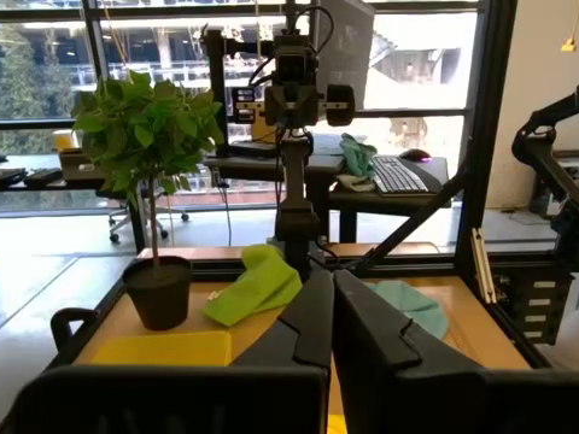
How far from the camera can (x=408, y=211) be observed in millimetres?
1071

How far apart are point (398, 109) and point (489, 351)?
2.810 meters

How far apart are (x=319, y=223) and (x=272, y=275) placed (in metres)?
0.152

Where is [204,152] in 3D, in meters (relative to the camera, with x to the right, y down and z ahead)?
(-0.126, -0.096, 0.585)

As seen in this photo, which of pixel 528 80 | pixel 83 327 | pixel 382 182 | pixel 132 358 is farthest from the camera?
pixel 528 80

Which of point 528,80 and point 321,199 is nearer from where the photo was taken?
point 321,199

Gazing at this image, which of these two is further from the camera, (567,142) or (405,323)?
(567,142)

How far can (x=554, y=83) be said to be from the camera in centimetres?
276.0

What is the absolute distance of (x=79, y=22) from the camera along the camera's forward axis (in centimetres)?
284.6

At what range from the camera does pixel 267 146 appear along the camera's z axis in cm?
126.7

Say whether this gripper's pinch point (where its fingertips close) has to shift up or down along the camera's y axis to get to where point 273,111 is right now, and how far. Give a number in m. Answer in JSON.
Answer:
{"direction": "up", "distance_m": 0.183}

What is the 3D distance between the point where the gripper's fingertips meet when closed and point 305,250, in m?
0.702

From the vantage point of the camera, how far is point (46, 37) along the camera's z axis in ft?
9.445

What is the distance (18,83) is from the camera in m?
2.972

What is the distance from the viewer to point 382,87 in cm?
311.2

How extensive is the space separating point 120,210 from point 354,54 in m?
2.582

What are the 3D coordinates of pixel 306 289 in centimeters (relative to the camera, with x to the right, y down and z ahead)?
(0.4, 1.7, 8.8)

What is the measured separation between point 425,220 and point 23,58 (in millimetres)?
3324

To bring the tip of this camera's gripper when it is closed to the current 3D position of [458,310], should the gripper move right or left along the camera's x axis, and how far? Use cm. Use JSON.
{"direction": "right", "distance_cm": 30.0}

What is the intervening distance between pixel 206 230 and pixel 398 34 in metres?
2.084

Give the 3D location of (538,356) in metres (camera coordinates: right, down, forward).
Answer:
(0.383, 0.214, 0.586)

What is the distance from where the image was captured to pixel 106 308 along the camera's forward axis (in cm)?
72.3

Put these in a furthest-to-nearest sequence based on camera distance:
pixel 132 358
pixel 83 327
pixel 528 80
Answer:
pixel 528 80 → pixel 83 327 → pixel 132 358

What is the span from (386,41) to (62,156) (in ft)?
7.900

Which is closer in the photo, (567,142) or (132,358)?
(132,358)

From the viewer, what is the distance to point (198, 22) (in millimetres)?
2868

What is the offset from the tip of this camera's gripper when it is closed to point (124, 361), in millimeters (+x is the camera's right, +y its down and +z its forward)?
(-244, 183, 440)
